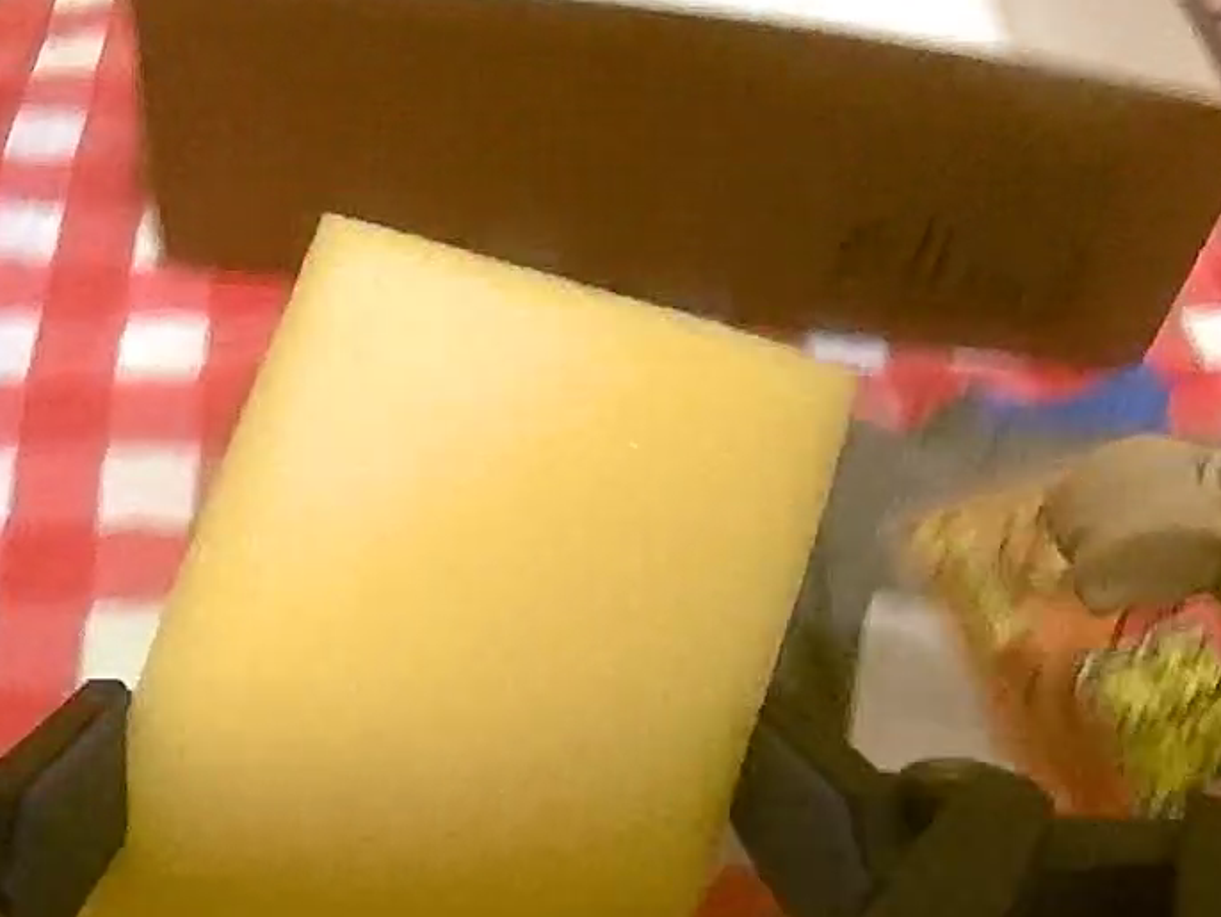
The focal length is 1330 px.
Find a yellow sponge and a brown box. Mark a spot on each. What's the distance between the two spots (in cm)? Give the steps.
Yellow sponge: pixel (458, 670), depth: about 13.7 cm
Brown box: pixel (725, 27), depth: about 34.3 cm
Offset across the image: about 14.7 cm
Depth offset = 34.3 - 13.7 = 20.6 cm
Distance = sqrt(offset across the image^2 + depth offset^2) = sqrt(14.7^2 + 20.6^2) = 25.3 cm
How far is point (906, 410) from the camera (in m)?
0.407
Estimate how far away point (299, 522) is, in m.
0.144
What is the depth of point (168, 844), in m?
0.136
